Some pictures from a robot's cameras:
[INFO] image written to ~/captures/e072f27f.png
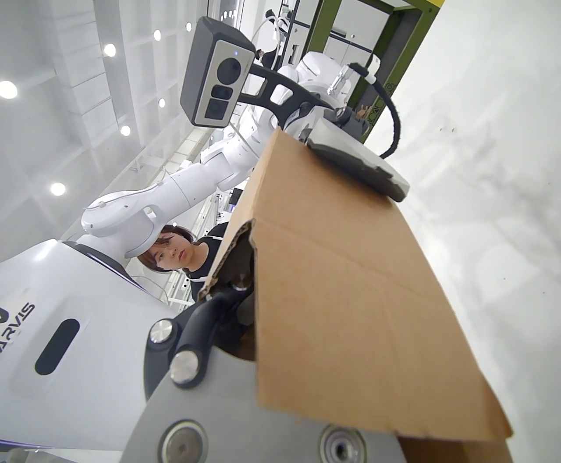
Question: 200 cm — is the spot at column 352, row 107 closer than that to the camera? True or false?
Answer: True.

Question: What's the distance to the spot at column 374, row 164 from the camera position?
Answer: 9.3 cm.

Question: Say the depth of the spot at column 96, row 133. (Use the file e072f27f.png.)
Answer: 338.0 cm.

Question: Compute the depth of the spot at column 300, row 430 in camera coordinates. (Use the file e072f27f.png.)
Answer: 4.6 cm.

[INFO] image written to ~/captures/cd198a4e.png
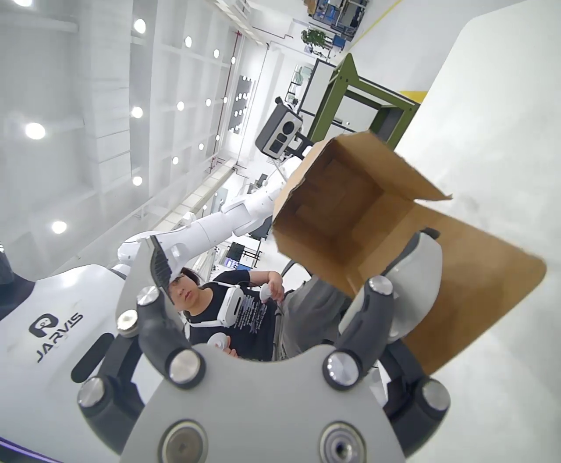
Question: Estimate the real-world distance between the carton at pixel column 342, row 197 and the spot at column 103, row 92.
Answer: 450.1 cm.

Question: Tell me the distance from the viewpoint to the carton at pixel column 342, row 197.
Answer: 22.1 cm.

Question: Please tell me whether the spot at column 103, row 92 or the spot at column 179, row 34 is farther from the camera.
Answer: The spot at column 179, row 34.

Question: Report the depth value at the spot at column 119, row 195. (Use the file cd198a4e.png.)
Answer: 396.8 cm.

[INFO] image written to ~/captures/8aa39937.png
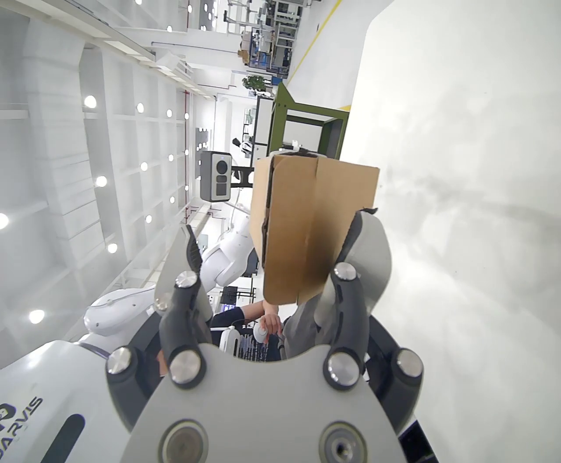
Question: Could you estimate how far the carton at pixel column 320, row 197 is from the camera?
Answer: 12.8 cm.

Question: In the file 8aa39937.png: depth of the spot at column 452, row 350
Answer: 22.0 cm.

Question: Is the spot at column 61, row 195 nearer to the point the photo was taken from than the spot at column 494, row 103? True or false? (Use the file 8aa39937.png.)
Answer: False.

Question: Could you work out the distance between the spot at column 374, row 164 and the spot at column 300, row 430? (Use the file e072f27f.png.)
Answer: 9.7 cm.

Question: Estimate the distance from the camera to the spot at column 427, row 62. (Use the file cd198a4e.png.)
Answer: 129.3 cm.

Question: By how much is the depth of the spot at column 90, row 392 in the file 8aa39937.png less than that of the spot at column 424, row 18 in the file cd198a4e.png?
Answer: 116.2 cm.

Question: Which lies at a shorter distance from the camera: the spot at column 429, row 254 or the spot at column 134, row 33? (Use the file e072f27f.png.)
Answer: The spot at column 429, row 254.

